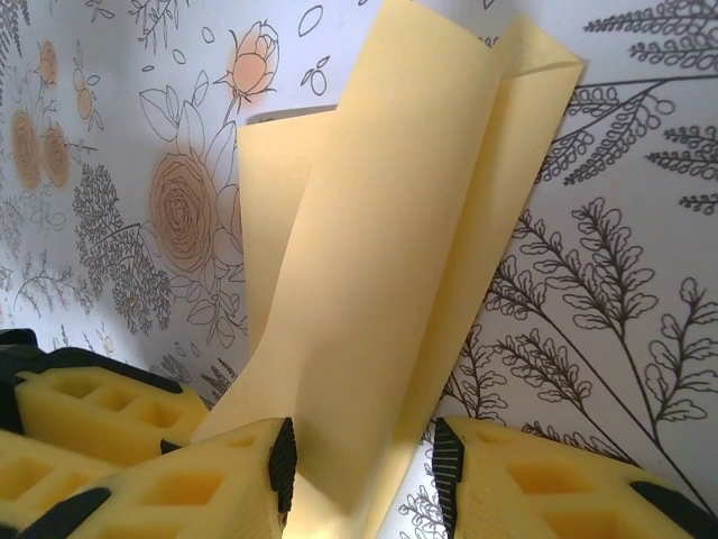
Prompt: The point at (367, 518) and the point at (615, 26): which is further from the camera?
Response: point at (367, 518)

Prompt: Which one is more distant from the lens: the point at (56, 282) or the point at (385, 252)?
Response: point at (56, 282)

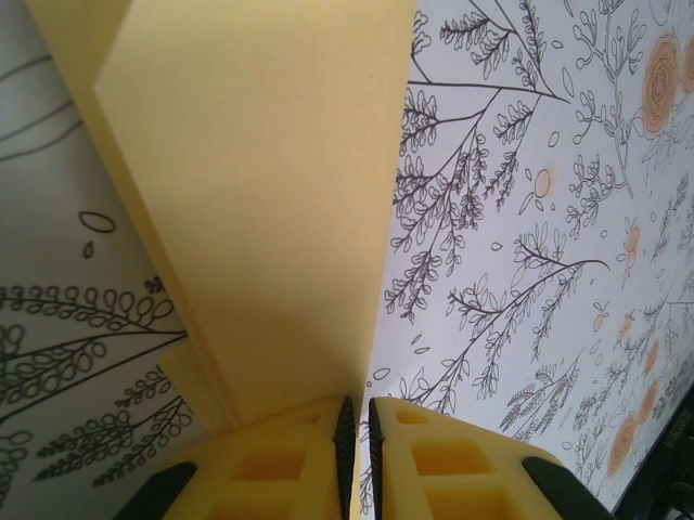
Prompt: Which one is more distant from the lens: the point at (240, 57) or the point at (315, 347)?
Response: point at (315, 347)

